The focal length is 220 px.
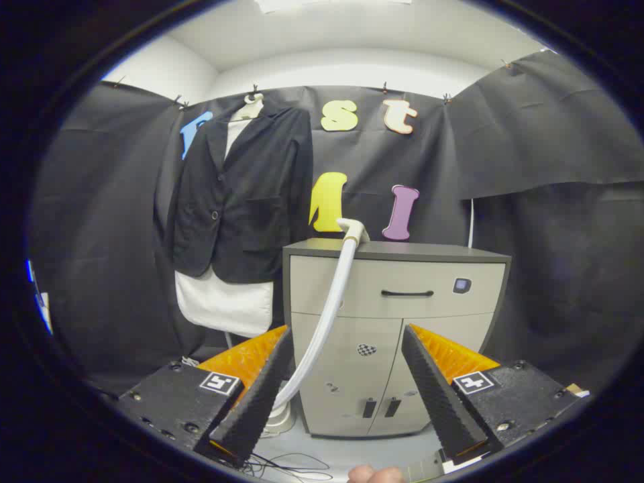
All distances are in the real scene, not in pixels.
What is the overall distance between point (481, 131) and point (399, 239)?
0.755 m

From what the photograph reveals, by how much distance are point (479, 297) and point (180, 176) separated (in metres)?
0.950

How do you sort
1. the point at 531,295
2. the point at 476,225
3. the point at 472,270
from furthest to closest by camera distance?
the point at 476,225 > the point at 531,295 > the point at 472,270

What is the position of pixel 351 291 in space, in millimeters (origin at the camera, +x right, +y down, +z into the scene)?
(60, 119, 441)

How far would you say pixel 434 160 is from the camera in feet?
3.144

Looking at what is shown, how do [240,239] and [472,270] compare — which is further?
[240,239]

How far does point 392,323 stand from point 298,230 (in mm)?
363

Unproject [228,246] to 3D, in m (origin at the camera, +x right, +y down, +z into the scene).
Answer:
(-0.247, 0.013, 0.542)

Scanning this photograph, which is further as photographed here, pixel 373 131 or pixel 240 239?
pixel 373 131

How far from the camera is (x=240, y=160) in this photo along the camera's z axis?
559mm

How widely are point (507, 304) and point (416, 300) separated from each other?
0.614 m

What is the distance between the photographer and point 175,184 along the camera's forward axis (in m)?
0.591

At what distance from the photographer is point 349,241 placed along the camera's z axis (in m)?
0.419

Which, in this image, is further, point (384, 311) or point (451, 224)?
point (451, 224)

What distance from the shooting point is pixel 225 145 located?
0.573 meters

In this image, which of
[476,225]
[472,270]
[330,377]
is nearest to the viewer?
[472,270]

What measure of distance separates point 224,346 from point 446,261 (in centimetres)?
150.0

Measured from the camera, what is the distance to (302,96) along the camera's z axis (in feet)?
3.249

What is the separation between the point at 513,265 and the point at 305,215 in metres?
0.837

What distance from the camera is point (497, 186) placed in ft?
2.164

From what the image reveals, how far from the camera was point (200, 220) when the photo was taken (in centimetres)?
55.4

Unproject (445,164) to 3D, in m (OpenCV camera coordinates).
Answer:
(0.616, -0.471, 0.935)

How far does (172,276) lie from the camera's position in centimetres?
110.8
